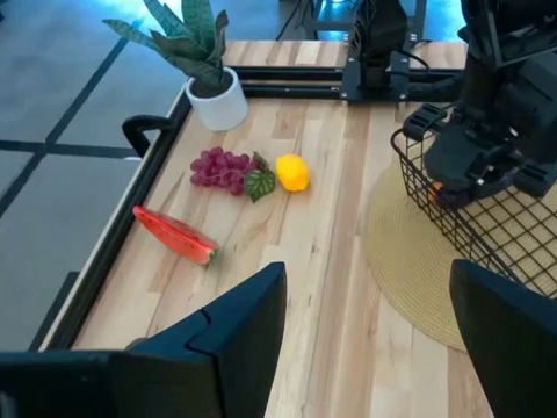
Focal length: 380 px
the lemon width, estimated (centimetres): 5.1
the lemon depth from viewpoint (centimetres): 58.5
